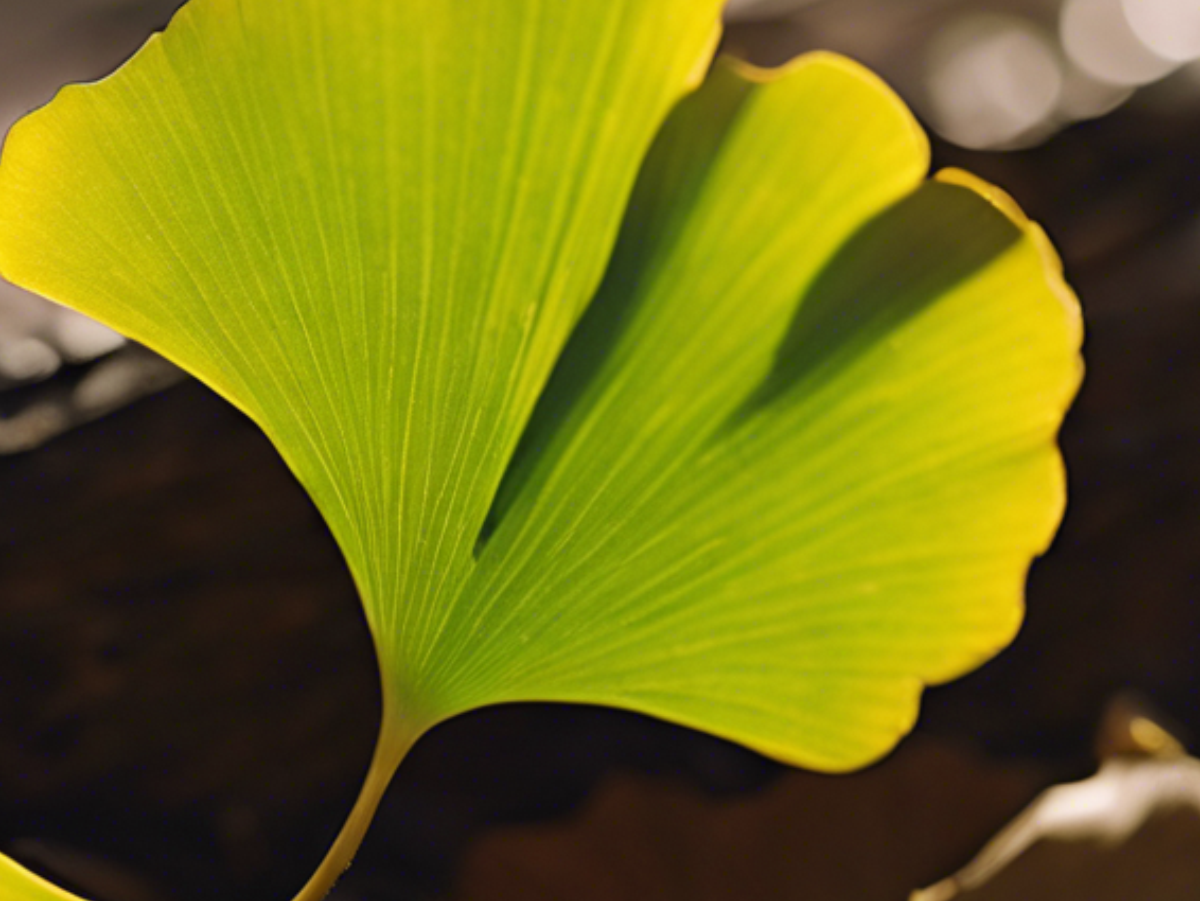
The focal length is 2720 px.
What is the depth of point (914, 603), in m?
0.168
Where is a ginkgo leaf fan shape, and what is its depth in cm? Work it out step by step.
Position in the image: (579, 321)
Endpoints: (136, 60), (1022, 581)
Span in the image = √((1022 - 136)² + (581 - 60)²) = 1028 px
True span ≈ 6.2 cm
Depth = focal length · true span / span in the image = 2720 · 6.2 / 1028 = 16.4 cm
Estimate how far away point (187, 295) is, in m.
0.166
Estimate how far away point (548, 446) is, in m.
0.167
